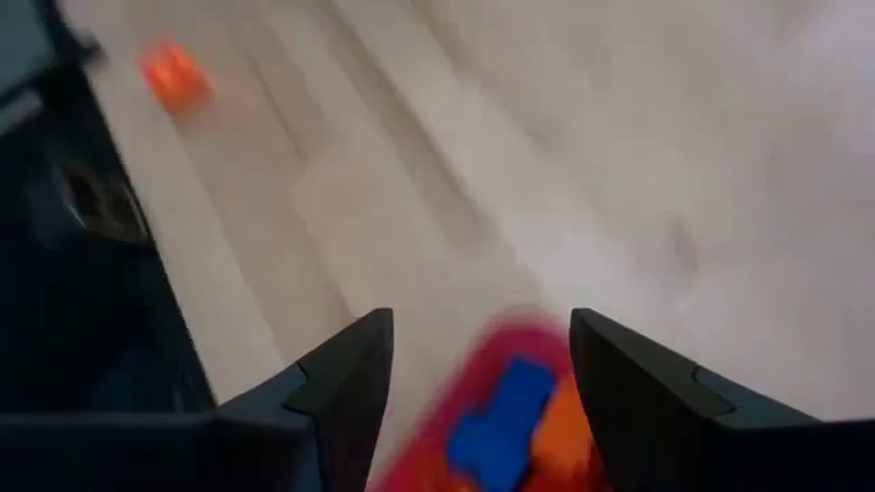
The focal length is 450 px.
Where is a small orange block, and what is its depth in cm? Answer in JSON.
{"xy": [174, 75], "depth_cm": 29.1}
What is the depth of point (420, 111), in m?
0.27
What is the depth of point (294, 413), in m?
0.06
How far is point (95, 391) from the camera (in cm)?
26.5
